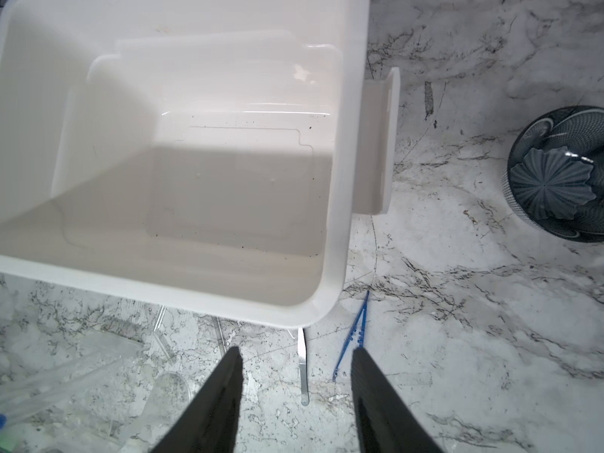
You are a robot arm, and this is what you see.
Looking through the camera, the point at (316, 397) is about 31.3 cm away.
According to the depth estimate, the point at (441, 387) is 28.9 cm from the camera.
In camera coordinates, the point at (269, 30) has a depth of 22.3 cm.
